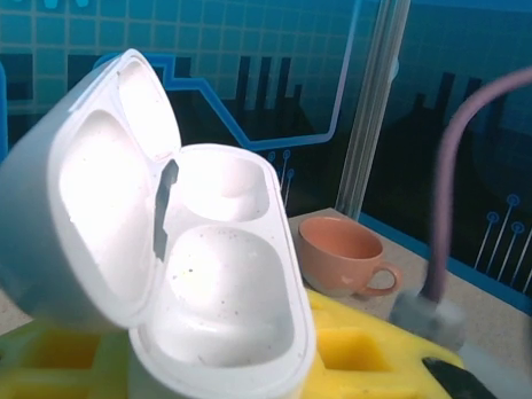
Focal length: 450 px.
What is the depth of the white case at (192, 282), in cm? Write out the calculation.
Real span ≈ 4.3 cm
Edge pixels: (32, 128), (301, 387)
Span in the image = √((301 − 32)² + (387 − 128)²) = 373 px
Distance from the camera = focal length × real span / span in the image = 450 × 4.3 / 373 = 5.2 cm
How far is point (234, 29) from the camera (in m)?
0.651
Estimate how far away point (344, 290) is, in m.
0.600
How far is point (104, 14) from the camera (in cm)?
53.7
